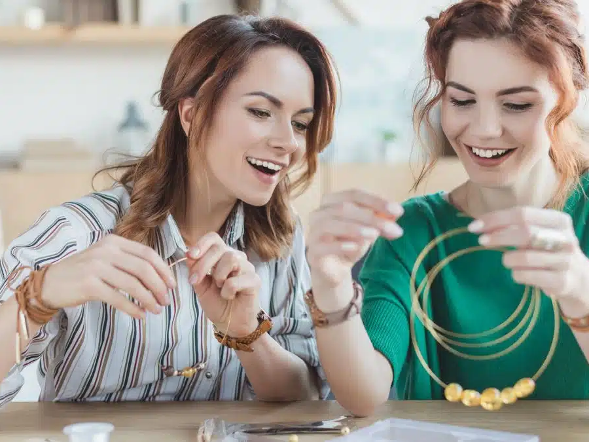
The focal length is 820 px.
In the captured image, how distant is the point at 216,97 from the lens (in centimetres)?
131

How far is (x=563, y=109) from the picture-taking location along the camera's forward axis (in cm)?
112

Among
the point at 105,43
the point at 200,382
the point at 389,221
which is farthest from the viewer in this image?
the point at 105,43

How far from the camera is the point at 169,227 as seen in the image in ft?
4.34

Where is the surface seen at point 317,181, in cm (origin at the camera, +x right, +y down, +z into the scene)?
(8, -13, 275)

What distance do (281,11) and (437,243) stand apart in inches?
78.9

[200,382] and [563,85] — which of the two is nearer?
[563,85]

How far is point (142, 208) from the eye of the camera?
4.29 ft

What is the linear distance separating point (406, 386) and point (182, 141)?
56 cm

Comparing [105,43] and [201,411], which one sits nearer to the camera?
[201,411]

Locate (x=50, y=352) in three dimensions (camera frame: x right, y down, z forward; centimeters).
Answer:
(-39, 21, 130)

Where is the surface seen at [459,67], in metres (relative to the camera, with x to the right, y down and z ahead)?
(0.23, -0.21, 1.12)

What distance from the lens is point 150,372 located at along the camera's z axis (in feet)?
4.24

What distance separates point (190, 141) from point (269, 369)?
40 centimetres

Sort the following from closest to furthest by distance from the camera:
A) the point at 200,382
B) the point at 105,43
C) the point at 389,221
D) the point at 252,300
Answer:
the point at 389,221 → the point at 252,300 → the point at 200,382 → the point at 105,43

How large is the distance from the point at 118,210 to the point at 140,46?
6.35 feet

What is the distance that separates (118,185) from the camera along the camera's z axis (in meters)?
1.40

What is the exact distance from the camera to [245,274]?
43.0 inches

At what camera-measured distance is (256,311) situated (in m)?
1.15

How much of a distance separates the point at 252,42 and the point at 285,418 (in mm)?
615

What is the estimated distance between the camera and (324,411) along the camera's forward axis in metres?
1.06

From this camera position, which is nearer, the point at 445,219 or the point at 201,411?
the point at 201,411

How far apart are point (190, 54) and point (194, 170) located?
0.63 ft
